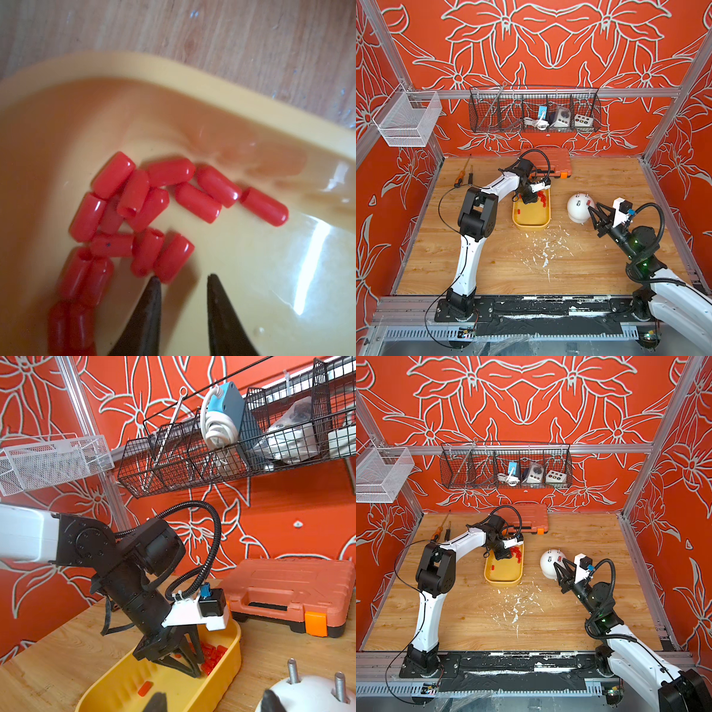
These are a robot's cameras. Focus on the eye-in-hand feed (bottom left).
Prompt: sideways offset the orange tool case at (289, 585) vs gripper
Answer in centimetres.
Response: About 14.8cm to the right.

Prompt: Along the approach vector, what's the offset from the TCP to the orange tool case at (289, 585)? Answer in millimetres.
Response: 364mm in the pointing direction.

